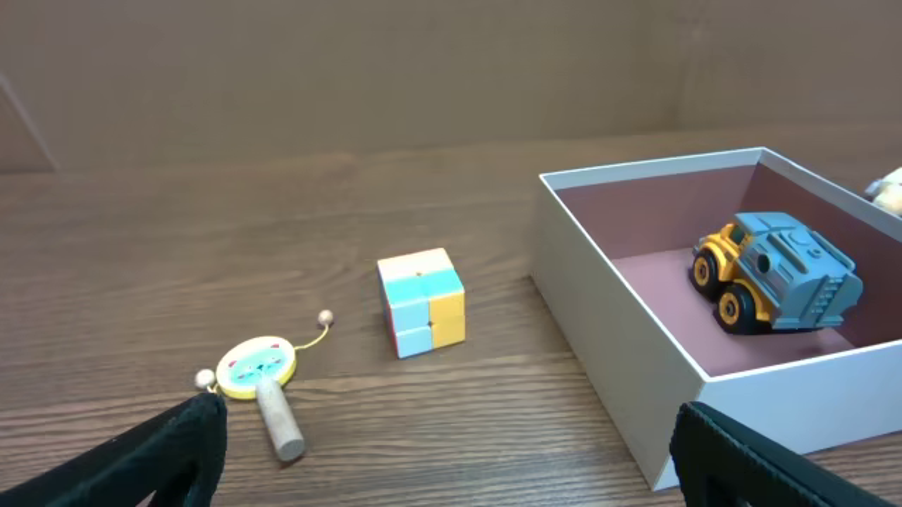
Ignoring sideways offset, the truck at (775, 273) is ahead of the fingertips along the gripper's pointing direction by 18.4cm.
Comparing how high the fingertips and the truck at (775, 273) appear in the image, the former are lower.
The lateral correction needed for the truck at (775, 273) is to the right.
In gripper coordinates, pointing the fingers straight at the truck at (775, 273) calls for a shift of 20.5cm right and 6.7cm down.
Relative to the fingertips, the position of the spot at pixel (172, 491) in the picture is lower.
